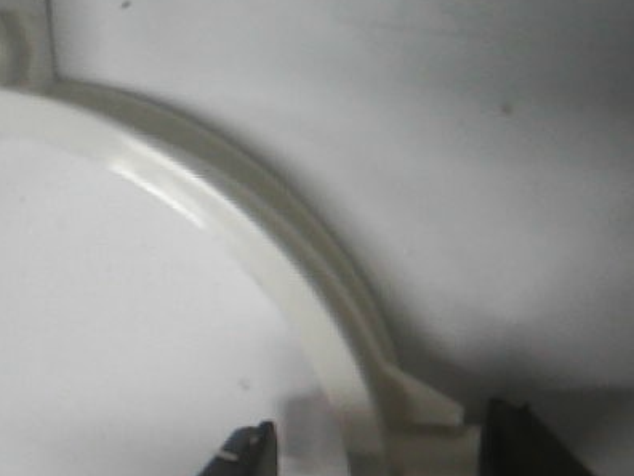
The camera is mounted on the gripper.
Question: Check whether the distance from the camera to the spot at (x=369, y=13) exceeds 2 inches. (Y/N)
Answer: Y

Question: What distance separates the spot at (x=506, y=129) from the spot at (x=21, y=18)? Tell me briefly.
Answer: Estimated: 3 inches.

Question: please estimate depth for the spot at (x=21, y=18)
Tell me briefly.
Answer: It's 5 inches away.

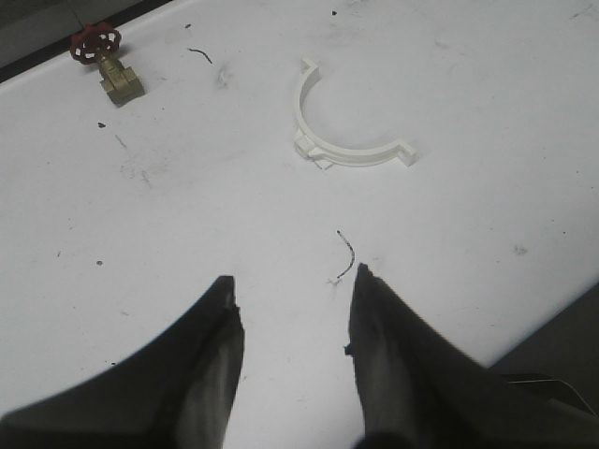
Question: Check whether the distance from the camera to the spot at (x=343, y=373) exceeds 20 inches. (Y/N)
Answer: N

Question: What distance separates the spot at (x=78, y=195) from the spot at (x=504, y=98)? Tell me briefly.
Answer: Estimated: 16 inches.

Question: please estimate depth for the spot at (x=78, y=195)
Tell me briefly.
Answer: It's 17 inches away.

